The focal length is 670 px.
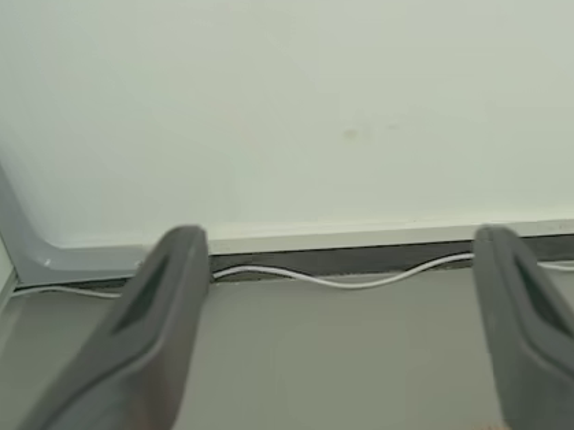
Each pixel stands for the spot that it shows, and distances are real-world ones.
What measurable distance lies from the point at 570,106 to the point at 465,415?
0.337m

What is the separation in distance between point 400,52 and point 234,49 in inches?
6.39

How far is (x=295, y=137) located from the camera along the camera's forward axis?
27.95 inches

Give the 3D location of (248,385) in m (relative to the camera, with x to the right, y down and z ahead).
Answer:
(-0.038, 0.170, 0.668)

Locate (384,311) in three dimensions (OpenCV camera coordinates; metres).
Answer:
(0.108, 0.107, 0.739)

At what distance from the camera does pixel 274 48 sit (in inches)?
25.77

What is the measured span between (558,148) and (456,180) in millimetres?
114

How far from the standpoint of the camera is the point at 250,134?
70.7cm

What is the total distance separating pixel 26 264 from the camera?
2.422 ft

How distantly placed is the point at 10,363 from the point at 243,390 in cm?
25.5

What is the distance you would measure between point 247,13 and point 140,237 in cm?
28.8

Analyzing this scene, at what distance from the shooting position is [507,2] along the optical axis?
2.061ft

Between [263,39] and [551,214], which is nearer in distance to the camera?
[263,39]

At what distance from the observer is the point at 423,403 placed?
63.4cm

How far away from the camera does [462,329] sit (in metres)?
0.708

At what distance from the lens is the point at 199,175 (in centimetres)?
73.3

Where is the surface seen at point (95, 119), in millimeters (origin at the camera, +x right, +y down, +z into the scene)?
(-195, -97, 692)

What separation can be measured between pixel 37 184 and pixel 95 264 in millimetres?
107

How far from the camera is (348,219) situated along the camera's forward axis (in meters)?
0.770
